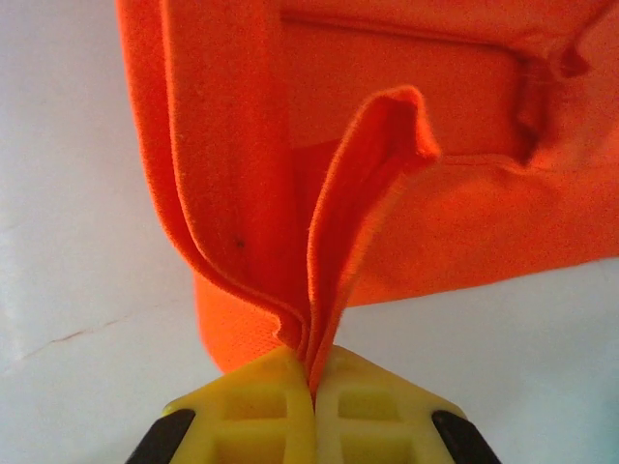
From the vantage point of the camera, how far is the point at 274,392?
7.2 cm

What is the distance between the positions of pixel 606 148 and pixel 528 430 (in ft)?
0.695

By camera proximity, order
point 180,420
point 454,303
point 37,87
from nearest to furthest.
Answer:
1. point 180,420
2. point 37,87
3. point 454,303

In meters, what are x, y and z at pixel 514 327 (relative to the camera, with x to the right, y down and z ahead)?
(0.149, 0.069, 0.271)

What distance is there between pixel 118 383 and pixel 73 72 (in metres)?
0.158

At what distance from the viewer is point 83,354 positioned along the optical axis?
7.56 inches

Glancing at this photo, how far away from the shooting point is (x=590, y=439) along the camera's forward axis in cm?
30.3

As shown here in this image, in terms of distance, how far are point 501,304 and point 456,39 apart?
179 mm

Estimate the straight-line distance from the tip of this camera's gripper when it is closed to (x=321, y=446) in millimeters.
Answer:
37

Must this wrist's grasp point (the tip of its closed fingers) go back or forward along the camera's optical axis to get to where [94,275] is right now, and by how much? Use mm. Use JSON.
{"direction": "forward", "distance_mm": 97}

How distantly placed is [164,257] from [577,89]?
26.8cm

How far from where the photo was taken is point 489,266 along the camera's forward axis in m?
0.257

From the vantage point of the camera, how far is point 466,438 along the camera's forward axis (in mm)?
57

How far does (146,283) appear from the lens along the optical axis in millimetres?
198

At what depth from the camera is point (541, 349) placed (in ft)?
0.921

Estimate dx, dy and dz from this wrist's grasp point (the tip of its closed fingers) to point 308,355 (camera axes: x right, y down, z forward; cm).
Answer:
(-0.1, -0.6, -1.0)

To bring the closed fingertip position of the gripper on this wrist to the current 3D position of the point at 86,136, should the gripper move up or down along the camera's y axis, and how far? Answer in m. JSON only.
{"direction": "up", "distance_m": 0.080}

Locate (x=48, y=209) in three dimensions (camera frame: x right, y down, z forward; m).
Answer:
(-0.126, -0.011, 0.183)

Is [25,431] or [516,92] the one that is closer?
[25,431]

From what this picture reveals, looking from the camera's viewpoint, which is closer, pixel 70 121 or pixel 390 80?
pixel 70 121

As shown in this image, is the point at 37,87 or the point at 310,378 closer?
the point at 310,378

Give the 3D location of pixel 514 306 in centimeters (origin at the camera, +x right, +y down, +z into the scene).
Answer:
(14.8, 5.4, 27.0)

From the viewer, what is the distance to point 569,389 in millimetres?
292

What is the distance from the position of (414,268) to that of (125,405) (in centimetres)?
18.1

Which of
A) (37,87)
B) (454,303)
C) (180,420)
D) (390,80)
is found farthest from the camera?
(454,303)

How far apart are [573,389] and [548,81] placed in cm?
23.1

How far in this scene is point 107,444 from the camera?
19.9 cm
